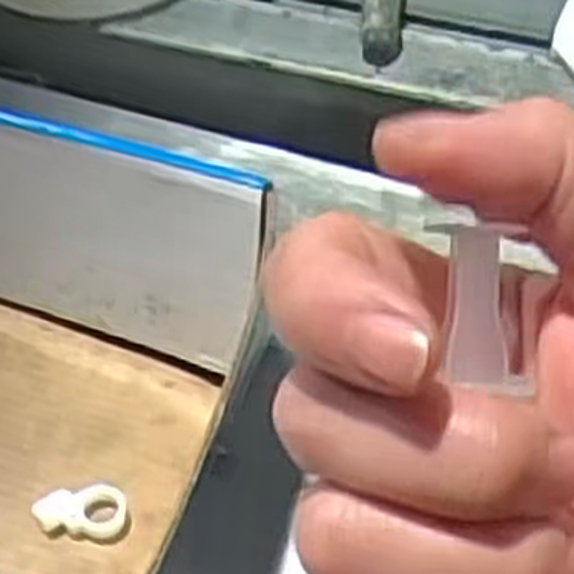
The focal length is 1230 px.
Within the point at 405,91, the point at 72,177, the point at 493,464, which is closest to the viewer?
the point at 493,464

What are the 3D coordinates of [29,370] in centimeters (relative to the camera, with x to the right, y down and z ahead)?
(-9.6, 3.1, 45.3)

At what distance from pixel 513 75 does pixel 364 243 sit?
0.348 metres

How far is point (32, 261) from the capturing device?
457mm

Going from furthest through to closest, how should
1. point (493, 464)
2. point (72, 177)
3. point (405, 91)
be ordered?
point (405, 91), point (72, 177), point (493, 464)

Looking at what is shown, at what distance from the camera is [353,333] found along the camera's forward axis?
6.87 inches

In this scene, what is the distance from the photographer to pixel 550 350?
20.7 cm

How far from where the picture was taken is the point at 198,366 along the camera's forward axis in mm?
445

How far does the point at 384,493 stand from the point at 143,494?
246 mm

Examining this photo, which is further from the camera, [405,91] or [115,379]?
[405,91]

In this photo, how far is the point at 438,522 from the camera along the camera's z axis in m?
0.180

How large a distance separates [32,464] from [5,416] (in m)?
0.024

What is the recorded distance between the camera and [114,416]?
1.436ft

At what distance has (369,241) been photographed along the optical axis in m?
0.200

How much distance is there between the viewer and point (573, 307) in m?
0.208

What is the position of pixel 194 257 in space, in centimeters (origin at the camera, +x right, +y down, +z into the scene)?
(-3.2, -1.0, 42.6)

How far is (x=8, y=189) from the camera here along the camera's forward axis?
44.3cm

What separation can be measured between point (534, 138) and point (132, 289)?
26.8 cm

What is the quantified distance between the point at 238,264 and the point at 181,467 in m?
0.073

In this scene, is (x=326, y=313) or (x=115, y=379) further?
(x=115, y=379)

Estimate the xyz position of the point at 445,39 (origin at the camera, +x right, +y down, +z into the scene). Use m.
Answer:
(0.068, -0.107, 0.548)

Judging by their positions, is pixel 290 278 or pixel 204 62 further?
pixel 204 62

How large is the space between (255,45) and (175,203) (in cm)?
14.9
